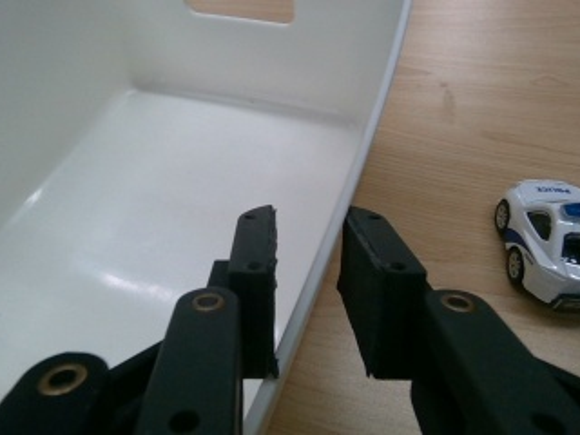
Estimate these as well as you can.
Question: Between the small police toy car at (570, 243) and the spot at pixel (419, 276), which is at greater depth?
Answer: small police toy car at (570, 243)

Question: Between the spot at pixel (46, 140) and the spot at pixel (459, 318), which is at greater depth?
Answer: spot at pixel (46, 140)

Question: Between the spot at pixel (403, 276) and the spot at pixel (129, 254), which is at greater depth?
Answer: spot at pixel (129, 254)

